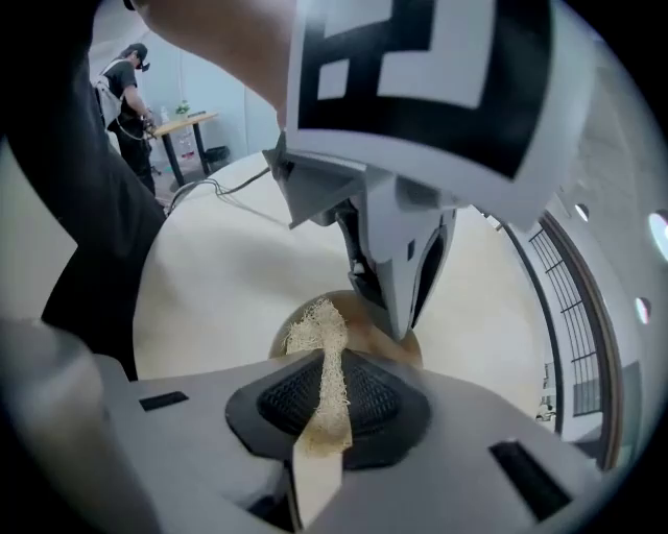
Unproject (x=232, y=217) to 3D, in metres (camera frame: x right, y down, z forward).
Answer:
(-0.170, -0.088, 0.228)

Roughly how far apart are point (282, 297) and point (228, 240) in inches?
4.95

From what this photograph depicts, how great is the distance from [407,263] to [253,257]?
183mm

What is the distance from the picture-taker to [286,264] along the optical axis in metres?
0.194

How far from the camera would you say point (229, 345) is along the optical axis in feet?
0.429

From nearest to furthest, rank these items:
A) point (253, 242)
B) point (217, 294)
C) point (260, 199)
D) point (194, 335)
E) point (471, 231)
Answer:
point (194, 335)
point (217, 294)
point (253, 242)
point (260, 199)
point (471, 231)

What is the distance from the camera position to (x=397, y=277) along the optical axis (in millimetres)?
90

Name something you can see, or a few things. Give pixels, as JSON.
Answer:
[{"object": "person", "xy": [126, 88]}, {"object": "cable", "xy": [246, 184]}, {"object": "bowl", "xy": [406, 344]}]

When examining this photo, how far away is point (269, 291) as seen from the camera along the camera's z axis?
0.558 feet

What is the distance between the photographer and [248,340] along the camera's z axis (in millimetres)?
138

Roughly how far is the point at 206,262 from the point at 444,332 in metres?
0.328

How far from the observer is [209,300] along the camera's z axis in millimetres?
150

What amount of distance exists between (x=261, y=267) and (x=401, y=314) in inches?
6.46

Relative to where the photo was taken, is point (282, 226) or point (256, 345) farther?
point (282, 226)

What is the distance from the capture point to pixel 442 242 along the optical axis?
0.348 feet

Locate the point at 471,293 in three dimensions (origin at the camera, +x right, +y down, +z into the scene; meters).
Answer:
(0.241, 0.042, 0.221)

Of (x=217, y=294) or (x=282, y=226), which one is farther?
(x=282, y=226)

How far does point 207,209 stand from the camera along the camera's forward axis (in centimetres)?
23.3
